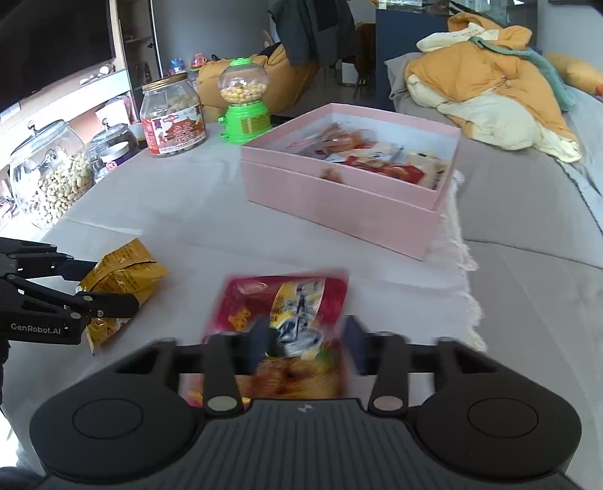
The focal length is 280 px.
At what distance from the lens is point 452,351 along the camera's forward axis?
76mm

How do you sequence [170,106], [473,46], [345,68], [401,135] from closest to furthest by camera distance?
[401,135] → [170,106] → [473,46] → [345,68]

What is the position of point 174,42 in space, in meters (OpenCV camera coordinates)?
(-1.464, -2.377, 2.237)

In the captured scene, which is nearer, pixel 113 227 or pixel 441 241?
pixel 441 241

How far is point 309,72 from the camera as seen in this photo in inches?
56.21

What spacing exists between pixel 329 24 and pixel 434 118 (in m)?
0.847

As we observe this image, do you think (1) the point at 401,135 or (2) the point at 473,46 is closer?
(1) the point at 401,135

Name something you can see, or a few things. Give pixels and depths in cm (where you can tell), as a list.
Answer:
- grey sofa [528, 211]: 41.9 cm
- red snack bag [290, 324]
- labelled snack jar [173, 121]: 40.4 cm
- pink box [339, 204]: 24.0 cm
- green candy dispenser [245, 102]: 41.1 cm

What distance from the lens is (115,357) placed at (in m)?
0.170

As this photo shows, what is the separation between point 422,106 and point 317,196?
966 millimetres

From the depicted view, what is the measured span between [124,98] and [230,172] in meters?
2.272

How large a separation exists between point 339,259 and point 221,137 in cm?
38.3

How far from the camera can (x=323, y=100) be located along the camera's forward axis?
8.510 feet

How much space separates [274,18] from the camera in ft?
3.446

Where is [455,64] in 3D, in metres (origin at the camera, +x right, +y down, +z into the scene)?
(0.522, -0.656, 0.704)

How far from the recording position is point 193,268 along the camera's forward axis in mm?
236

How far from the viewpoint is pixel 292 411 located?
54 millimetres

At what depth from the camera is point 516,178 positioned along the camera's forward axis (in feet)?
1.609
